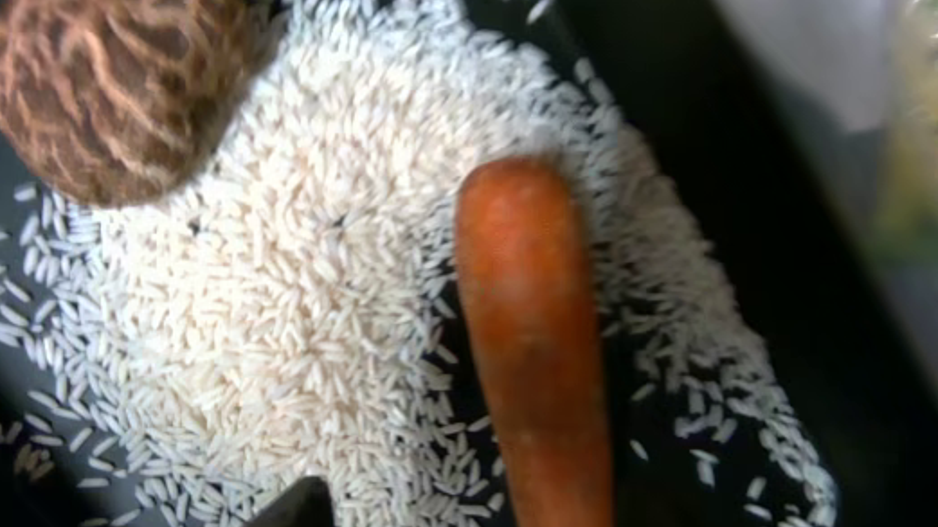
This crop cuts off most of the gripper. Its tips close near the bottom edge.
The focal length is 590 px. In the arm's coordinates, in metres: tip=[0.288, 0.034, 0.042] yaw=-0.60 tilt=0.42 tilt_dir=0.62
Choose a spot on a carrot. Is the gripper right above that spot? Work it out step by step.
Carrot: pixel (523, 250)
Where the gripper would land: (443, 424)
Gap right in the picture ≈ 0.012 m
Gap up in the picture ≈ 0.042 m
Picture right, in the arm's axes = (cos(yaw), sin(yaw)) = (cos(-0.60), sin(-0.60)) = (0.825, -0.565)
Picture up, in the arm's axes = (-sin(yaw), cos(yaw)) = (0.565, 0.825)
Move = gap right · picture right + gap up · picture up = 0.012 · (0.825, -0.565) + 0.042 · (0.565, 0.825) = (0.034, 0.028) m
Target = tip + move = (0.288, 0.034) + (0.034, 0.028) = (0.322, 0.062) m
Length of the move = √(0.034² + 0.028²) = 0.044 m
Lined up (within 0.02 m)? 0.044 ≥ 0.02, so no
